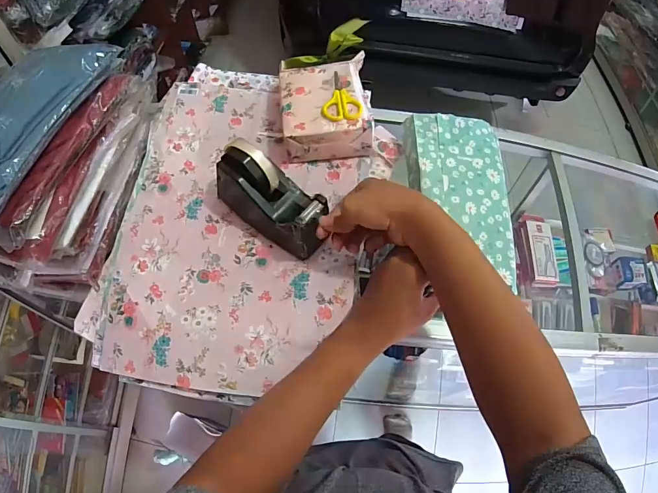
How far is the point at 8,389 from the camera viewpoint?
812 mm

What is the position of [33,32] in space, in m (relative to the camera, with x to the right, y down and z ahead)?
(-0.694, -0.551, 0.680)

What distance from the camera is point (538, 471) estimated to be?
25.3 centimetres

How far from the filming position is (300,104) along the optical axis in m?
0.555

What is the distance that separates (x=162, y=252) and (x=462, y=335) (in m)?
0.385

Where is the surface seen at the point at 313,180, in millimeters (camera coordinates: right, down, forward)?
(-22, -93, 566)

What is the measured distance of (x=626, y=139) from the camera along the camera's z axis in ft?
7.202

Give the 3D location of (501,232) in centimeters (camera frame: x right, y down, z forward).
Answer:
(21.8, -2.0, 47.3)

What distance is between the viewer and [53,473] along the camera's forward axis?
41.93 inches

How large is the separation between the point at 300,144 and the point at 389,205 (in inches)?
7.93

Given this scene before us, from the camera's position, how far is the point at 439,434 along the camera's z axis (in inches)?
53.59

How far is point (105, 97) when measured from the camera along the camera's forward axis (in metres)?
0.477

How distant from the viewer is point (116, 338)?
1.495ft

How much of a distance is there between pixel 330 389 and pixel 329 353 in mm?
40

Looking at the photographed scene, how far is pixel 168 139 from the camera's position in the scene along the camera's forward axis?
0.581 meters
